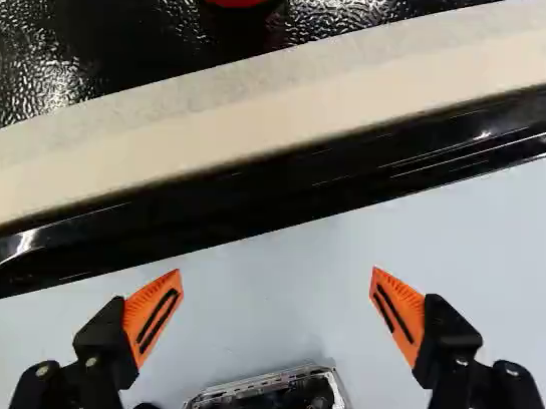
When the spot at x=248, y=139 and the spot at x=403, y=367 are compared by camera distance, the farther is the spot at x=403, y=367.
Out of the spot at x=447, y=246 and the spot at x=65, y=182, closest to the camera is the spot at x=65, y=182.
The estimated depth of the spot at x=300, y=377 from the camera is 0.819 m.
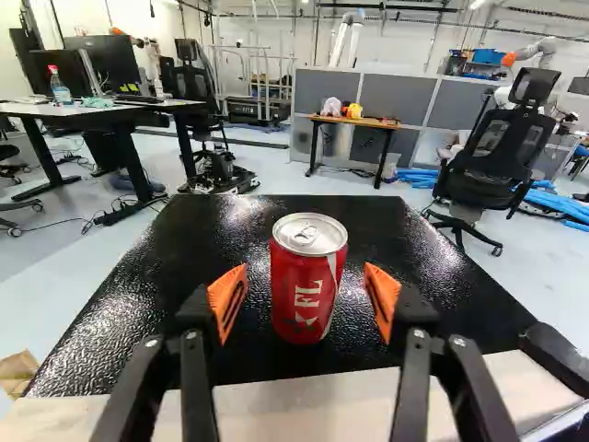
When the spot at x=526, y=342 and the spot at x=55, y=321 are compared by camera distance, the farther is the spot at x=55, y=321.
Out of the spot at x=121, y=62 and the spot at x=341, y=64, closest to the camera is the spot at x=121, y=62.
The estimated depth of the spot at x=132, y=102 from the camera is 1.571 m.
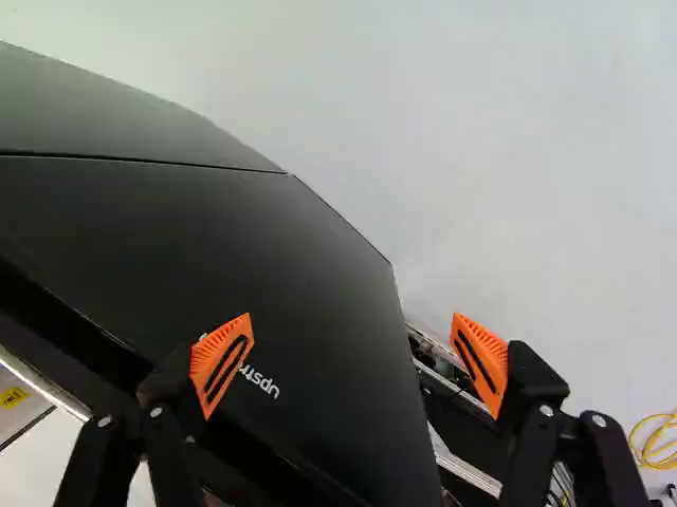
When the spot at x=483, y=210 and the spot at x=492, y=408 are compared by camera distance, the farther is the spot at x=483, y=210.
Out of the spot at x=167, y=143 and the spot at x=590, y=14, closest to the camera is the spot at x=167, y=143.
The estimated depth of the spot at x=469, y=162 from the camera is 0.796 m.
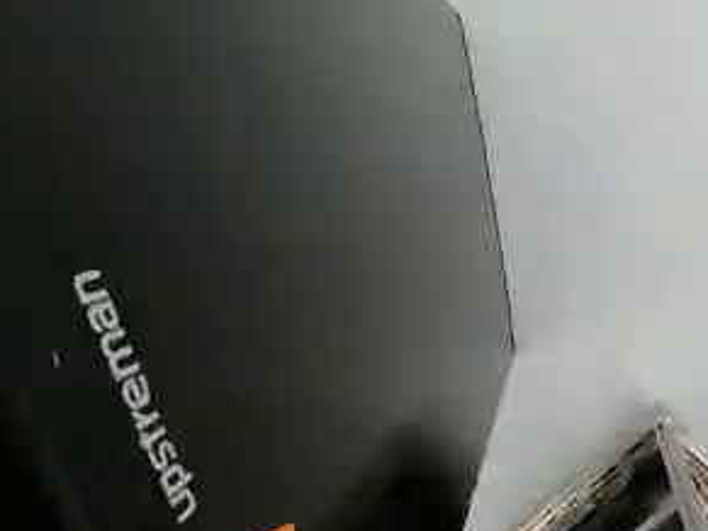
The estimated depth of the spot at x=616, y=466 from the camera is 0.792 m.
